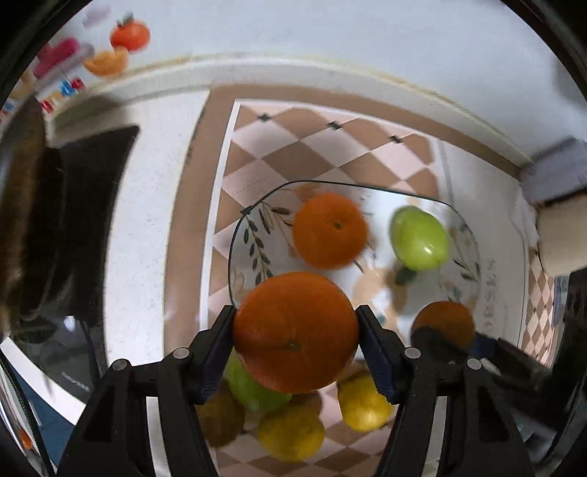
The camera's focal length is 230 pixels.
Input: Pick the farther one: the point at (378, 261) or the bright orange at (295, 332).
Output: the point at (378, 261)
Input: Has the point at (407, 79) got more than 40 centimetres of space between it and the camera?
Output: no
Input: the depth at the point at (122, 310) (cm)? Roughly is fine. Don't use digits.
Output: nineteen centimetres
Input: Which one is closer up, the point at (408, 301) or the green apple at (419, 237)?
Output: the green apple at (419, 237)
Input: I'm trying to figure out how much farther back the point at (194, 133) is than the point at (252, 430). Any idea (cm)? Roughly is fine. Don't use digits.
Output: four centimetres
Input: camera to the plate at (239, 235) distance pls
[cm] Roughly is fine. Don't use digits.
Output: eighteen centimetres
